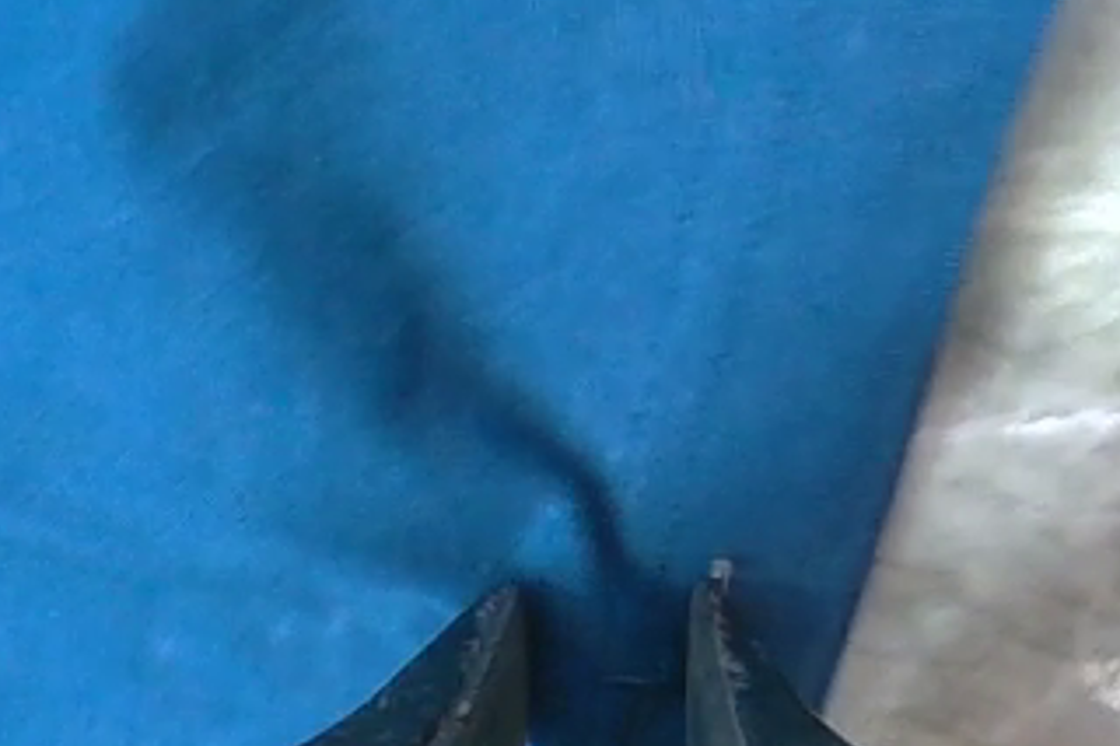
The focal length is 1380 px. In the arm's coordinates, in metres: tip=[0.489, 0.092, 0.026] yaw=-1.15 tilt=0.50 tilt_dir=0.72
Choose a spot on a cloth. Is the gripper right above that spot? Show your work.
Cloth: pixel (183, 173)
Going straight down, the gripper lands at: (611, 601)
Offset right in the image ~ -0.042 m
Offset up in the image ~ 0.048 m
Image right, in the arm's axes = (cos(yaw), sin(yaw)) = (cos(-1.15), sin(-1.15)) = (0.408, -0.913)
Image up, in the arm's axes = (-sin(yaw), cos(yaw)) = (0.913, 0.408)
Move = offset right * image right + offset up * image up = -0.042 * (0.408, -0.913) + 0.048 * (0.913, 0.408) = (0.027, 0.058) m
New position = tip + move = (0.489, 0.092) + (0.027, 0.058) = (0.516, 0.150) m
Length of the move = sqrt(0.027**2 + 0.058**2) = 0.064 m
Lined up (within 0.02 m)? 0.064 >= 0.02, so no
